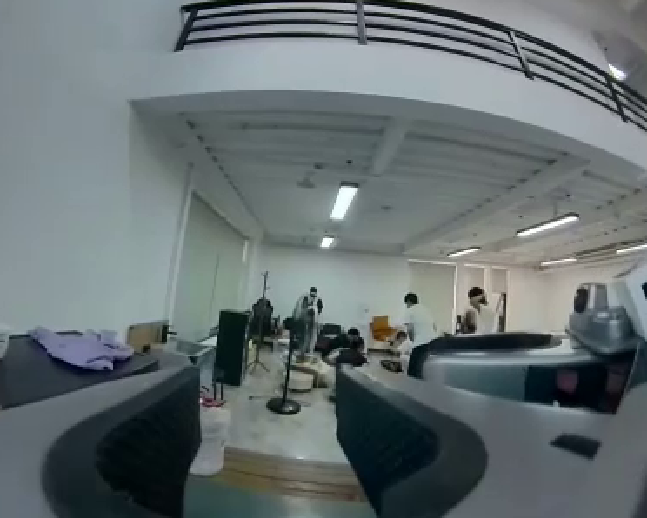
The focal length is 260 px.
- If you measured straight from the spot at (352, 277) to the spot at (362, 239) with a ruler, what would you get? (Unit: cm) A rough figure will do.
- 98 cm
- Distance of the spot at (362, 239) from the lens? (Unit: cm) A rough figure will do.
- 612 cm
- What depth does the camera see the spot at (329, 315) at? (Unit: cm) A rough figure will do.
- 628 cm
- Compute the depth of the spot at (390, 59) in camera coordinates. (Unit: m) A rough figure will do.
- 1.50 m
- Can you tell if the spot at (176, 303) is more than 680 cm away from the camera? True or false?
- false
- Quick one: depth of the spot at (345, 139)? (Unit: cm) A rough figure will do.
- 242 cm
